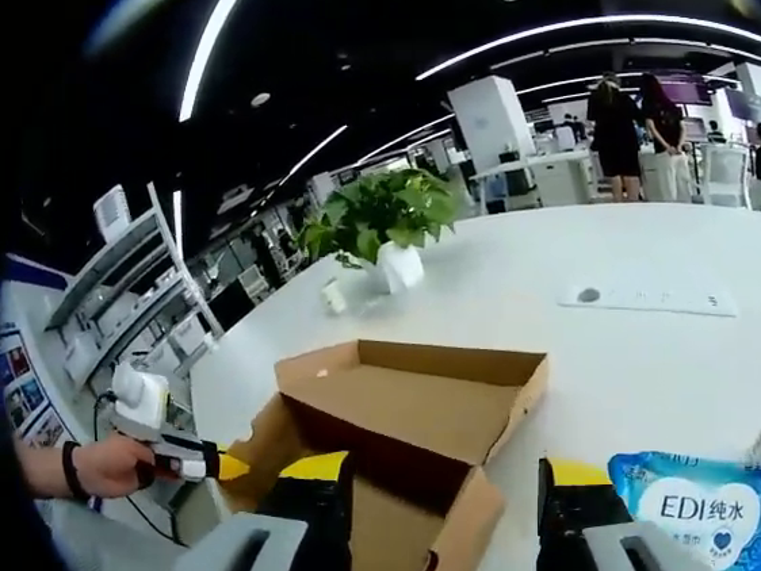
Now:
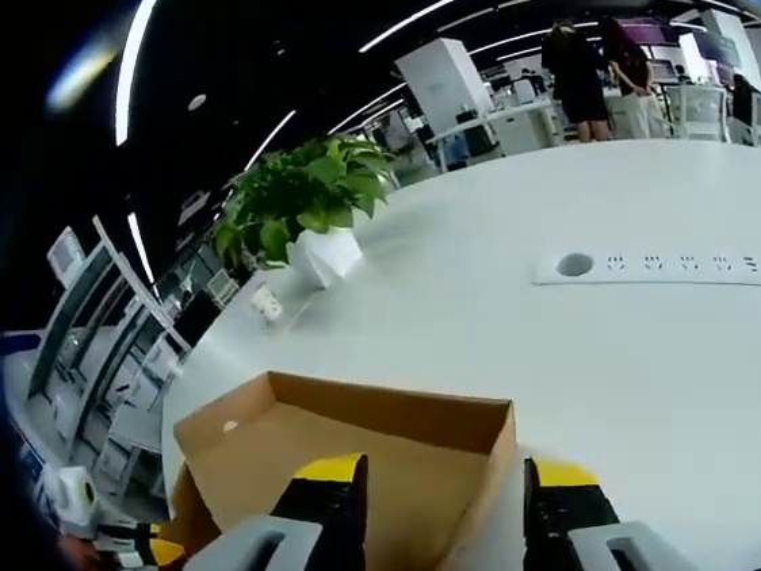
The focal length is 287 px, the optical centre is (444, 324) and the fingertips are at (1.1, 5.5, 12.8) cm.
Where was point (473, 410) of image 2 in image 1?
[516, 359]
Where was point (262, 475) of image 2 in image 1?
[354, 404]
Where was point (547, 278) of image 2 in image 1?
[569, 301]
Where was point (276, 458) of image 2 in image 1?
[364, 393]
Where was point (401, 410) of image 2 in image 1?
[460, 361]
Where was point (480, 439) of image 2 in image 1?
[519, 377]
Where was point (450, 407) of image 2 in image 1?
[498, 358]
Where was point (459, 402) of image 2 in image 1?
[506, 354]
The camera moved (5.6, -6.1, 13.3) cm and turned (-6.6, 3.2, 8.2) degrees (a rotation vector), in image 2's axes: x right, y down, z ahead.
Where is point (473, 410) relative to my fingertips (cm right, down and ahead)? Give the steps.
Same point in image 1: (516, 359)
Lens distortion: small
Corrected for the turn = (516, 359) rotated by (6.6, -3.2, -8.2) degrees = (501, 316)
Shift in y = 316 − 410 = -94 px
Pixels from centre = 316 − 324 = -8 px
Depth = (focal length × move down − pixels from centre × move ahead) ÷ shift = (287 × (-6.1) − (-8) × 13.3) ÷ (-94) = (-1750.7 − (-106.4)) ÷ (-94) = -1644.3 ÷ (-94) = 17.5 cm
Right of the camera ≈ 1.8 cm
Down from the camera ≈ 5.4 cm
From the fingertips = (right, down, depth) − fingertips = (1.8, 5.4, 17.5) − (1.1, 5.5, 12.8) = (0.7, -0.1, 4.7) cm
Would the fingertips close on that exact spot? no
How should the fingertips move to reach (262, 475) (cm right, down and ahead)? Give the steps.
Same point in image 1: (354, 404)
Lens distortion: too large to triangulate
Estimated depth ≈ 18.1 cm
Right of the camera ≈ -15.4 cm
Down from the camera ≈ 12.8 cm
From the fingertips = (right, down, depth) − fingertips = (-15.4, 12.8, 18.1) − (1.1, 5.5, 12.8) = (-16.5, 7.3, 5.3) cm
Would the fingertips close on that exact spot? no
